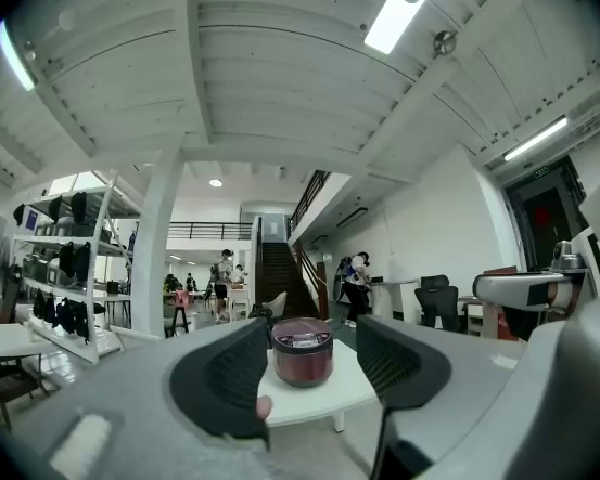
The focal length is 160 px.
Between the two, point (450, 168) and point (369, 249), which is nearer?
point (450, 168)

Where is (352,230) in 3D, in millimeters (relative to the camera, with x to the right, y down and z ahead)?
(1474, -277, 4479)

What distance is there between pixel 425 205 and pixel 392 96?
1808mm

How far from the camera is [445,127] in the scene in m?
1.385

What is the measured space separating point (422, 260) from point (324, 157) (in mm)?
2265

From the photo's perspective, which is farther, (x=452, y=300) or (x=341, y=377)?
(x=452, y=300)

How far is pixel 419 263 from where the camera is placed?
7.825 ft

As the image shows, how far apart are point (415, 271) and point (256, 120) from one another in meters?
3.261

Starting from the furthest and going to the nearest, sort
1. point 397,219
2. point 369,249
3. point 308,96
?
point 369,249
point 397,219
point 308,96

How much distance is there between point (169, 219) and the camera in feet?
4.808

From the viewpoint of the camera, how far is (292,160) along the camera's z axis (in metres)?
1.896

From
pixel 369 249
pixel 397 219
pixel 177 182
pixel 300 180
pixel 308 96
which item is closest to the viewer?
pixel 308 96

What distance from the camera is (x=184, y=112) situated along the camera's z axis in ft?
4.157

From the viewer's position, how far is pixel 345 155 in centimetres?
199.7

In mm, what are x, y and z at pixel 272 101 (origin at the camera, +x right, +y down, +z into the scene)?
(-284, -1377, 1321)

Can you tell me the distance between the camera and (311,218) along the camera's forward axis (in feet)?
13.334

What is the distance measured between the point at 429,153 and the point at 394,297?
2.625 m

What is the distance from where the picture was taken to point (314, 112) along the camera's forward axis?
146.4cm

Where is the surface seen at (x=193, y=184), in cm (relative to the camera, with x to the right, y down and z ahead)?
(-489.4, -251.4, 659.2)

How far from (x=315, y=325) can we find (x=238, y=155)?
75.20 inches

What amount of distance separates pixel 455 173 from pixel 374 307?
8.681 feet

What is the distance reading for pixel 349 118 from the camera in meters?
1.518
